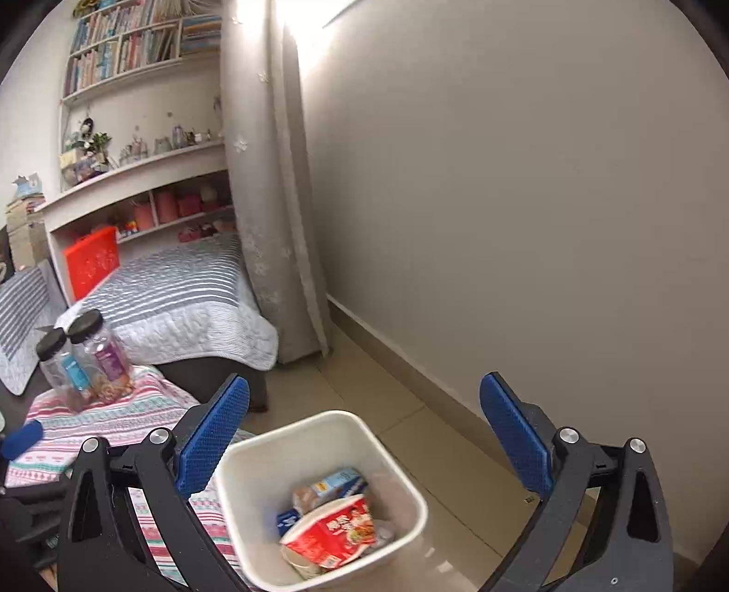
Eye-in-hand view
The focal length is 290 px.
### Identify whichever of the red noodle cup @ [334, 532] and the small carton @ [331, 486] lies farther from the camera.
small carton

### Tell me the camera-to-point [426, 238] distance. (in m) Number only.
0.567

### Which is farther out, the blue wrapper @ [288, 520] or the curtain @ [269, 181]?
curtain

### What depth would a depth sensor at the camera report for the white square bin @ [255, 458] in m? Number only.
0.339

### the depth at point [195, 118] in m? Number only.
1.044

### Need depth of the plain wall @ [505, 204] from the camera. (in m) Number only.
0.390

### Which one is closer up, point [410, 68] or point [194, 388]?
point [410, 68]

